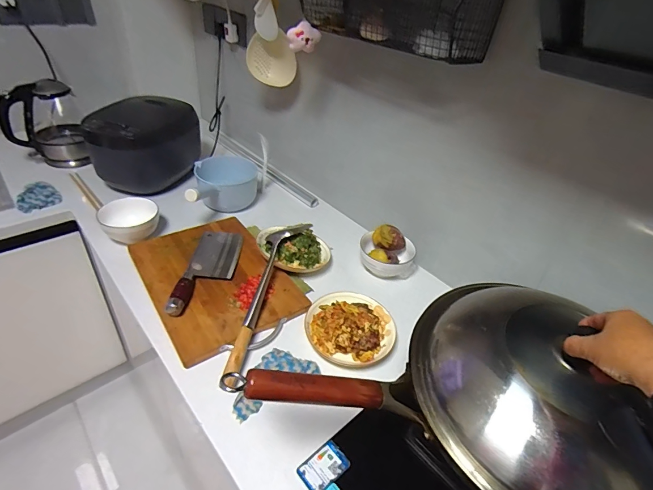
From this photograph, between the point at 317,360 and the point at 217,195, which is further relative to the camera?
the point at 217,195

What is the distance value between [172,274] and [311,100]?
1.928ft

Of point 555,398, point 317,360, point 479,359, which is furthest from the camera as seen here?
point 317,360

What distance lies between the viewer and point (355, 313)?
689mm

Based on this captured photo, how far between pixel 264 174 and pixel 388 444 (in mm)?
753

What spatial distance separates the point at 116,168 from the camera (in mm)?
1020

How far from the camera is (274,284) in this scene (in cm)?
76.7

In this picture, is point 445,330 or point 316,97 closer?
point 445,330

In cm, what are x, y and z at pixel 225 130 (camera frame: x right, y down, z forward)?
(-39.8, -45.1, 144.0)

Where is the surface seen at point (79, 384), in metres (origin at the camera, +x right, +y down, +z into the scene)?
(-0.824, 0.466, 1.224)

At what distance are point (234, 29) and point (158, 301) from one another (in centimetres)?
91.0

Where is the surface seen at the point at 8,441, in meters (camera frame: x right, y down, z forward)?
(-1.039, 0.641, 1.196)

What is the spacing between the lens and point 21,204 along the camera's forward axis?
90.5 cm

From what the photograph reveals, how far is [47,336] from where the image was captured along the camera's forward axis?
3.659 ft

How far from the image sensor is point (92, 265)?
3.434 feet

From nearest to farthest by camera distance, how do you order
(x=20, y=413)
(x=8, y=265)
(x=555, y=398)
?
(x=555, y=398) < (x=8, y=265) < (x=20, y=413)

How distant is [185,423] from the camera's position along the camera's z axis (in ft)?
4.24

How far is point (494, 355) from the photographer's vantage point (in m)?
0.48

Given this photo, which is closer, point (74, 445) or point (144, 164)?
point (144, 164)

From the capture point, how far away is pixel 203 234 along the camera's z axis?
2.869ft

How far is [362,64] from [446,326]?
26.77 inches

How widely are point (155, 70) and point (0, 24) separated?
1.480ft

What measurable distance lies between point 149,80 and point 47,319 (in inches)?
35.65
